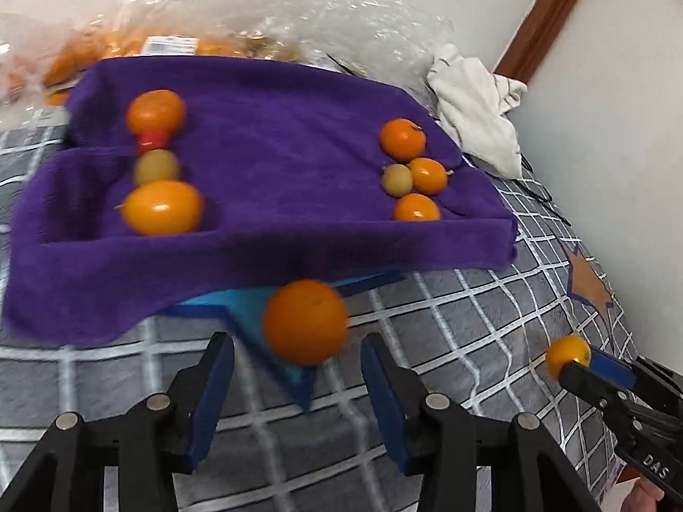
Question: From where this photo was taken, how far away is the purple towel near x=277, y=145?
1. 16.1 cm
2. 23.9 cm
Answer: 2.

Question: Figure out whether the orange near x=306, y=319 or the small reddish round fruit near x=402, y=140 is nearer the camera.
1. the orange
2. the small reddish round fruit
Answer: 1.

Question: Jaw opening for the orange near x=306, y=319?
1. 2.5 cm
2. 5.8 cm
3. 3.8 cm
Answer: 3.

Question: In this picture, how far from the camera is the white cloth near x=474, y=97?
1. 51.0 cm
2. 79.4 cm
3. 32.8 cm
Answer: 3.

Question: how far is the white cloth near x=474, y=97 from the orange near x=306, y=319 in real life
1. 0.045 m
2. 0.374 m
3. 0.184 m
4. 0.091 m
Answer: 2.

